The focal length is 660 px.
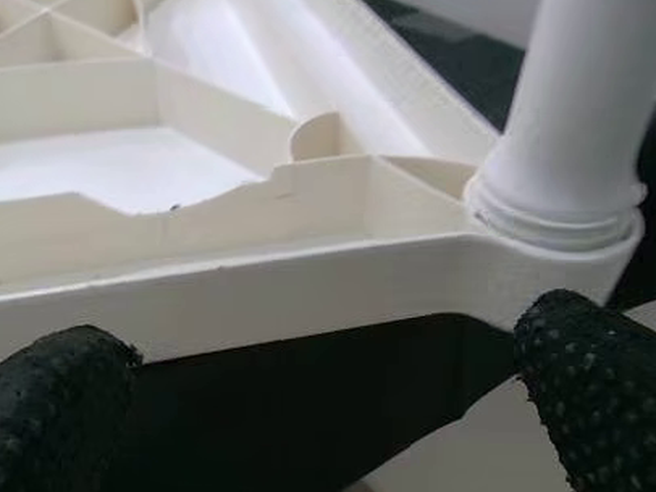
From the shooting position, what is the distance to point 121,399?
93 mm

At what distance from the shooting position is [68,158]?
11.39 inches

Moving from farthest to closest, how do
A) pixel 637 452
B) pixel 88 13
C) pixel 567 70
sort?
pixel 88 13
pixel 567 70
pixel 637 452

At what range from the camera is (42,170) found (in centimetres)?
28.1

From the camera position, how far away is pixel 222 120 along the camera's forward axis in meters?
0.288

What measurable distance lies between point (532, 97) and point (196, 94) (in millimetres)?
158

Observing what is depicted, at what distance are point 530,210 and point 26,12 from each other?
1.030 feet

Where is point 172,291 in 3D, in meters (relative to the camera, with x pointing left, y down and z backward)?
(0.044, 0.013, -0.183)

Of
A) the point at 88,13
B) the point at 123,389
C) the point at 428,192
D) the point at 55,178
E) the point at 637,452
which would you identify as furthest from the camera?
the point at 88,13

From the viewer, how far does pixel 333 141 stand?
0.264 m

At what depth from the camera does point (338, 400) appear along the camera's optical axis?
21.6 centimetres

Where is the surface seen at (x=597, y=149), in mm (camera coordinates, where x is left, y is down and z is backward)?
(-71, -26, -184)

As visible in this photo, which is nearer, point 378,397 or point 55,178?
point 378,397

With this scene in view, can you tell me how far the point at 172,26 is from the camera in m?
0.419

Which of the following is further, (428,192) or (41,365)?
(428,192)

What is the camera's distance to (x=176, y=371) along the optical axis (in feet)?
0.627

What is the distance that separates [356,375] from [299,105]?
15.5cm

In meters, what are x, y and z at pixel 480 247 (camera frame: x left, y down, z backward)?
(-0.044, 0.001, -0.199)

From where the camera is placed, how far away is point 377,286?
0.662 ft

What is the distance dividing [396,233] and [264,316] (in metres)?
0.060

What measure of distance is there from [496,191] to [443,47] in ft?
0.814

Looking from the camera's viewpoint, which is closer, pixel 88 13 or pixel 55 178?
pixel 55 178
